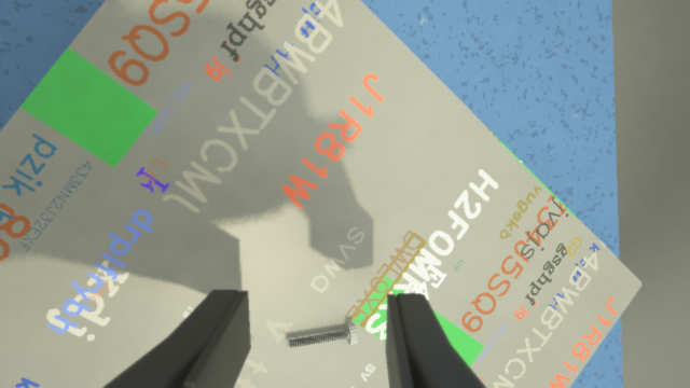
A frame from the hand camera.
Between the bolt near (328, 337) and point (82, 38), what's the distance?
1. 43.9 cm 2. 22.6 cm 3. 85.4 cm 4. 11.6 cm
4. 11.6 cm
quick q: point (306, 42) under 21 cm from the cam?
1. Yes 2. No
1. Yes
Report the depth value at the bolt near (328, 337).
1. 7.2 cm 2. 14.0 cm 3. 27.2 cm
2. 14.0 cm
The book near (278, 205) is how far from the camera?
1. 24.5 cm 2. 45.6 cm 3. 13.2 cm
3. 13.2 cm
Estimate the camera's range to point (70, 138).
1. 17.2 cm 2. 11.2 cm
2. 11.2 cm
